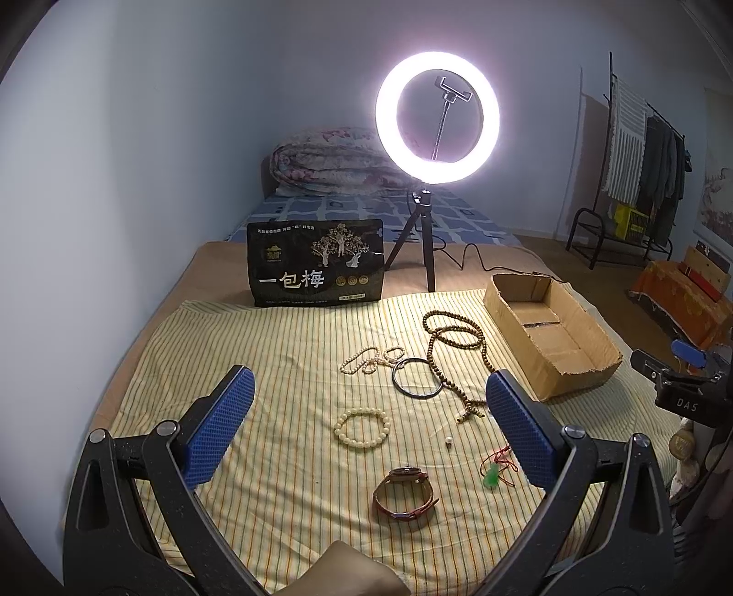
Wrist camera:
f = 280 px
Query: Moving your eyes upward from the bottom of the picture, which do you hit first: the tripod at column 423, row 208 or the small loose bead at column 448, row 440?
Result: The small loose bead.
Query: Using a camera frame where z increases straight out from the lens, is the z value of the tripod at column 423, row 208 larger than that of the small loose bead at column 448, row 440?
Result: Yes.
